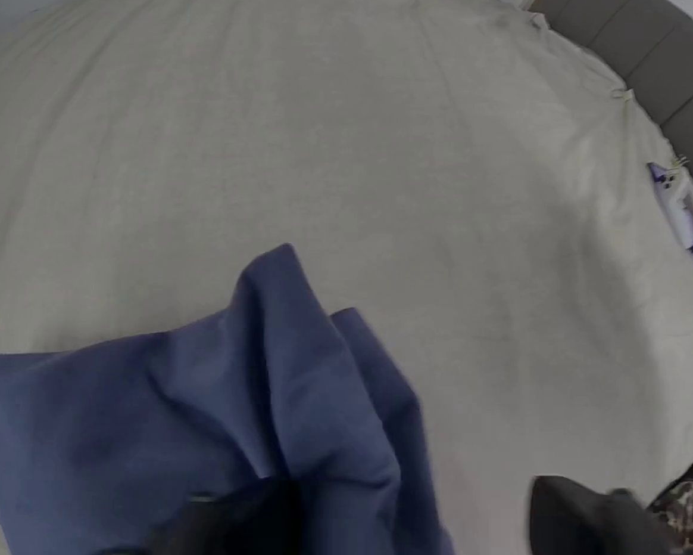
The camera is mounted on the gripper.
Q: Which one is deeper in the image, the spot at column 299, row 453 or the spot at column 634, row 191?
A: the spot at column 634, row 191
Q: Estimate depth: the spot at column 681, row 431. I need it in centimeters.
A: 18.7 centimeters
Q: which is deeper the spot at column 658, row 371 or the spot at column 526, row 492
A: the spot at column 658, row 371
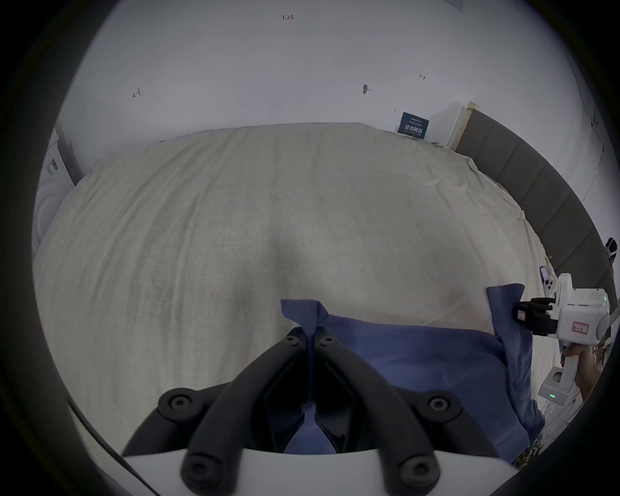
Q: Which one is deeper in the image, the spot at column 320, row 240 or the spot at column 266, row 272?
A: the spot at column 320, row 240
Q: Estimate depth: the spot at column 393, row 336. I need it in centimeters.
A: 16.0 centimeters
Q: which is deeper the spot at column 277, row 207 or the spot at column 175, row 314
A: the spot at column 277, row 207
